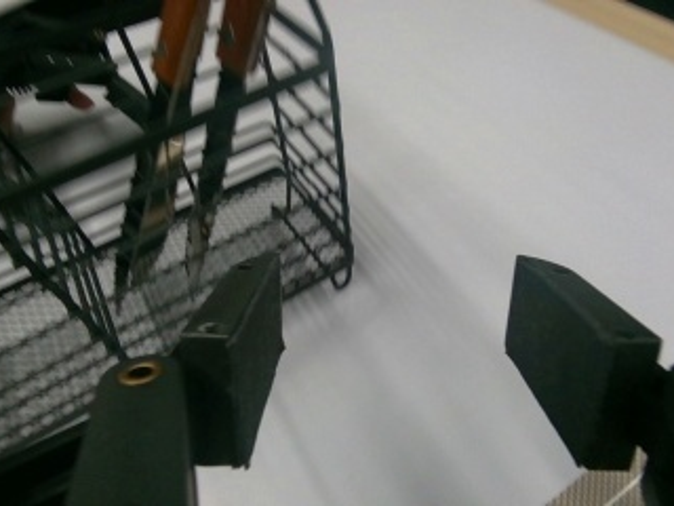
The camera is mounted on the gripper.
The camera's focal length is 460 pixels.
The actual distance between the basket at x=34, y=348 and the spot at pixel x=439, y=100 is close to 29 centimeters.
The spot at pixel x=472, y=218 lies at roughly 26 centimeters from the camera.
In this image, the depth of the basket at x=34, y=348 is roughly 23 centimeters.
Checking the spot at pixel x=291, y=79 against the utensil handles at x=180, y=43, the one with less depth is the spot at pixel x=291, y=79.
